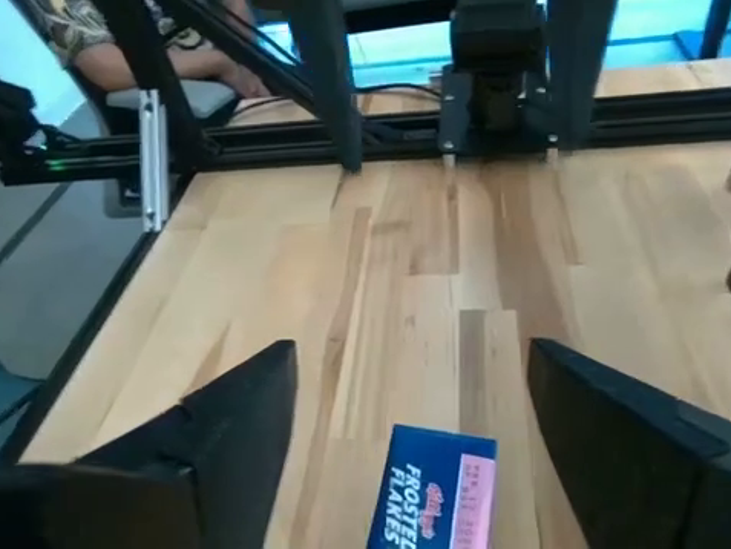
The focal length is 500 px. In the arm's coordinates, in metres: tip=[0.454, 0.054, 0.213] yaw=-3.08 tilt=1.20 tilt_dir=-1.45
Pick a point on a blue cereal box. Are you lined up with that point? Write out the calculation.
Blue cereal box: at (439, 474)
Going straight down, the gripper lands at: (442, 529)
Gap right in the image ≈ 0.001 m
Gap up in the image ≈ 0.019 m
Image right, in the arm's axes = (cos(yaw), sin(yaw)) = (cos(-3.08), sin(-3.08)) = (-0.998, -0.062)
Image up, in the arm's axes = (-sin(yaw), cos(yaw)) = (0.062, -0.998)
Move = gap right × image right + gap up × image up = 0.001 × (-0.998, -0.062) + 0.019 × (0.062, -0.998) = (0.000, -0.019) m
New position = tip + move = (0.454, 0.054) + (0.000, -0.019) = (0.454, 0.035) m
Distance to move = √(0.000² + (-0.019)²) = 0.019 m
Lined up (within 0.02 m)? 0.019 < 0.02, so yes
